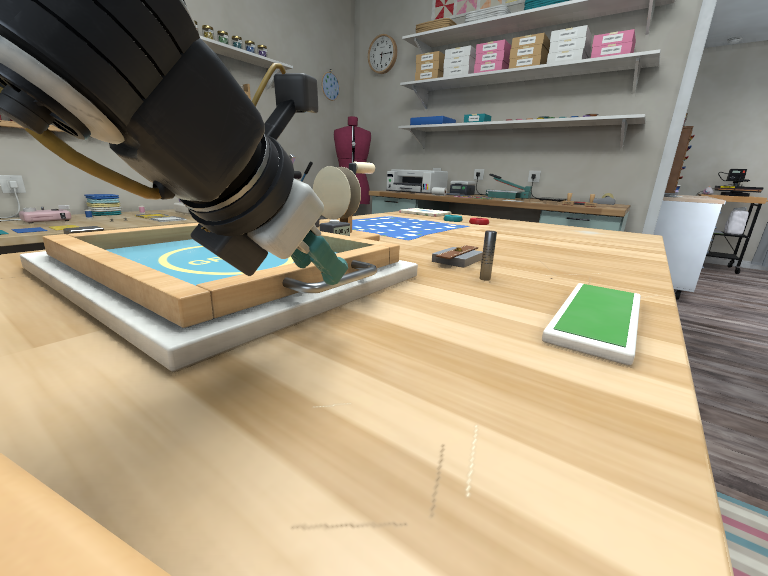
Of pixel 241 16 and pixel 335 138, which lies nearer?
pixel 241 16

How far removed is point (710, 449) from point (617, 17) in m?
2.476

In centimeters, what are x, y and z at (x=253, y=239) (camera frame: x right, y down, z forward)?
(-8.2, -3.1, 22.4)

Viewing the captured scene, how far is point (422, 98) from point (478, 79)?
1.723ft

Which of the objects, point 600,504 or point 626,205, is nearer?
point 600,504

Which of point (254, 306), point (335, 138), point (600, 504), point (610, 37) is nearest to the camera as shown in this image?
point (600, 504)

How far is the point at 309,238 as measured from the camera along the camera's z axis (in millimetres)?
246

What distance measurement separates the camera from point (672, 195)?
10.647 feet

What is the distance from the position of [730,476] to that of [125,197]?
3.225 metres

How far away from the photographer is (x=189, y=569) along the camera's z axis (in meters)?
0.131

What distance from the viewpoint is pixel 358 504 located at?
0.159 metres

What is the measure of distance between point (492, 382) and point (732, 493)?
1.681 m

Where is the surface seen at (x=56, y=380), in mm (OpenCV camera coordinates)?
(-221, 62, 240)

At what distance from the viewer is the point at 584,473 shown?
18.1 centimetres

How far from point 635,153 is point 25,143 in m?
3.460

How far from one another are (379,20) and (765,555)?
396.9 cm

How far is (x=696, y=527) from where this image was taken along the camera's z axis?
154mm

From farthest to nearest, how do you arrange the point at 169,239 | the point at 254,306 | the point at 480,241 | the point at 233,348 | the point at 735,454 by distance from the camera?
1. the point at 735,454
2. the point at 480,241
3. the point at 169,239
4. the point at 254,306
5. the point at 233,348

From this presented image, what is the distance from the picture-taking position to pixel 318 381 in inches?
9.85

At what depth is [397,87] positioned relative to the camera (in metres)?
3.192

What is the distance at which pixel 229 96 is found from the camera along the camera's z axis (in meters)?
0.169

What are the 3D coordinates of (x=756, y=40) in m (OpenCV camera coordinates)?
(4.514, -2.999, 4.307)

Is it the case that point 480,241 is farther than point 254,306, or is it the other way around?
point 480,241
